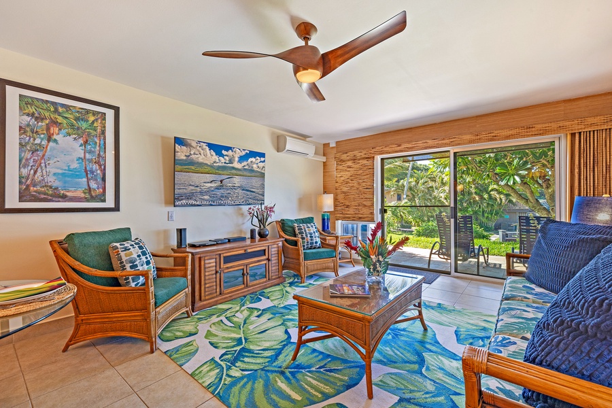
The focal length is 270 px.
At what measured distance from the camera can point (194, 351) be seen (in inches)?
84.4

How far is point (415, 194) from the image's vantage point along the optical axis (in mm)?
4684

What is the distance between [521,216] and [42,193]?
5.61 metres

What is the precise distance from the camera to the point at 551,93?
310 cm

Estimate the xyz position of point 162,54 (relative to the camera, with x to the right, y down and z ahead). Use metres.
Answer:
(-1.23, -1.28, 2.30)

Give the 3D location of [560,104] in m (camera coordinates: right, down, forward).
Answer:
(3.14, -1.23, 3.32)

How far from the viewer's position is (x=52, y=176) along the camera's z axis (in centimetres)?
250

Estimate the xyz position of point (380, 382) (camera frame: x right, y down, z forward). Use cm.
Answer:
(49, 117, 176)

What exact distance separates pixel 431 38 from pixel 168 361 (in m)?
3.16

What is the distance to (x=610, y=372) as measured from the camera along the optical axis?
751mm

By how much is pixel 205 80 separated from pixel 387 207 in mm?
3658

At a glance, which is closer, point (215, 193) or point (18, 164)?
point (18, 164)

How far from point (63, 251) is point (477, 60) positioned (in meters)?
3.84

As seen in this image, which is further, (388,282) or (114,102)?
(114,102)

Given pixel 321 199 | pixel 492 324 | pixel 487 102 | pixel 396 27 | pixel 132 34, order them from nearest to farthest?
pixel 396 27
pixel 132 34
pixel 492 324
pixel 487 102
pixel 321 199

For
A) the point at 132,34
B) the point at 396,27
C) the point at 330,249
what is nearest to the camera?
the point at 396,27

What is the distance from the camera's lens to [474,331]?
2418 mm

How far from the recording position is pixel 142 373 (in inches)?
73.5

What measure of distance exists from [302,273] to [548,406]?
10.5ft

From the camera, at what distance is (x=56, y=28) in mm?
1977

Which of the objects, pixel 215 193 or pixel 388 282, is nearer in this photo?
pixel 388 282

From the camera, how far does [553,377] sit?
81cm

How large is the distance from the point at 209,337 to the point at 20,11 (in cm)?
275
